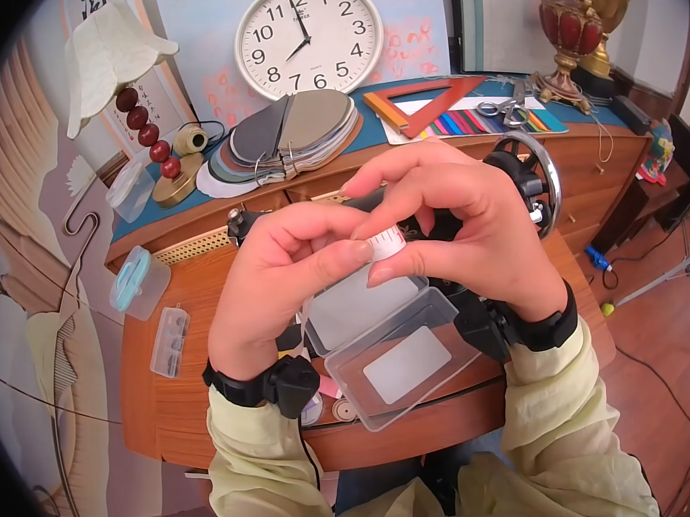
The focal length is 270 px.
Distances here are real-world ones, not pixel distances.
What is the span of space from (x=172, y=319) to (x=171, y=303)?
0.191 ft

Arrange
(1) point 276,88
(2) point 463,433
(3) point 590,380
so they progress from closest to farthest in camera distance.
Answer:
(3) point 590,380, (2) point 463,433, (1) point 276,88

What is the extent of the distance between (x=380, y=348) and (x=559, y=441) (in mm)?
262

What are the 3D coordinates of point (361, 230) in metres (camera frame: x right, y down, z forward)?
(0.009, -0.014, 0.139)

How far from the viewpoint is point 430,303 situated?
366 millimetres

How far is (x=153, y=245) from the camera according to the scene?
0.459 metres

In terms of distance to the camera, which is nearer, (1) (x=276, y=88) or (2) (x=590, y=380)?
(2) (x=590, y=380)

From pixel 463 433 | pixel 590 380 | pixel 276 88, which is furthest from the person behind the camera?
pixel 276 88

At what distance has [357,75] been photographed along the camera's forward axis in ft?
1.653

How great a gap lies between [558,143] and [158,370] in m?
0.904

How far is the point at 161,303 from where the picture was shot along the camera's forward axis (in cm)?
47.9

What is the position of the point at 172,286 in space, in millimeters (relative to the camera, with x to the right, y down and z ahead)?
(-371, 58, 490)

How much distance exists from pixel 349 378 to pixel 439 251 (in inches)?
10.39

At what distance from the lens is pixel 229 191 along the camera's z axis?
44.1 cm

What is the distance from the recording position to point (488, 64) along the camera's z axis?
0.497 metres

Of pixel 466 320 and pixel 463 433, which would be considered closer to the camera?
pixel 466 320

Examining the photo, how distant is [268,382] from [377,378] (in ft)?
0.576

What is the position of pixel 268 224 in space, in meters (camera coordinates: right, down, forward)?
(-0.046, -0.020, 0.158)

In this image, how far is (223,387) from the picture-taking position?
7.49 inches

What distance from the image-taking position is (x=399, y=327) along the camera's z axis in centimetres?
36.2

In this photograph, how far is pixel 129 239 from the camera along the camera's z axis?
47.8 cm

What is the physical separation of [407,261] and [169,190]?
0.551m

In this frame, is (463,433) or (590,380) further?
(463,433)
